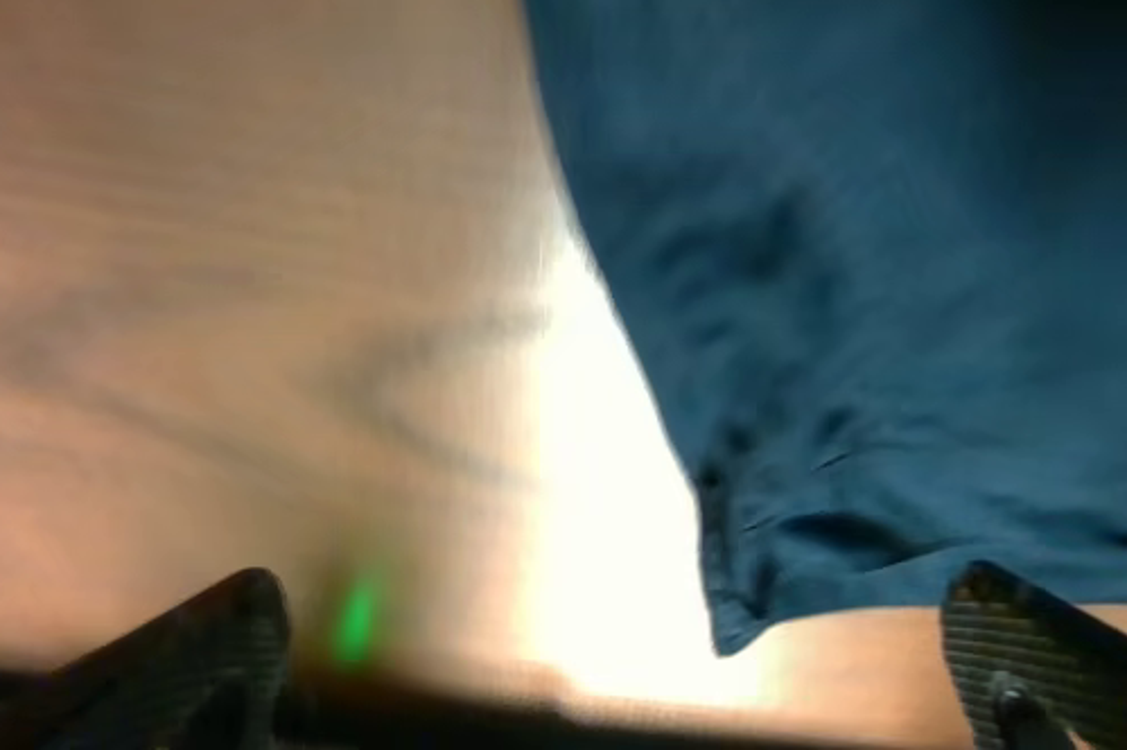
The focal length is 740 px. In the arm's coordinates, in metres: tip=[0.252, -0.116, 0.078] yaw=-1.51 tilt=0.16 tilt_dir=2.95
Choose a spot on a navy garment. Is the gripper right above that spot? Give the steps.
Navy garment: pixel (945, 154)
Going straight down, the gripper lands at: (631, 267)
Gap right in the picture ~ 0.064 m
Gap up in the picture ~ 0.029 m
Picture right, in the arm's axes = (cos(yaw), sin(yaw)) = (cos(-1.51), sin(-1.51)) = (0.061, -0.998)
Picture up, in the arm's axes = (-sin(yaw), cos(yaw)) = (0.998, 0.061)
Move = gap right * picture right + gap up * picture up = 0.064 * (0.061, -0.998) + 0.029 * (0.998, 0.061) = (0.033, -0.062) m
New position = tip + move = (0.252, -0.116) + (0.033, -0.062) = (0.285, -0.178) m
Length of the move = sqrt(0.033**2 + (-0.062)**2) = 0.070 m
Lined up (within 0.02 m)? 0.070 >= 0.02, so no
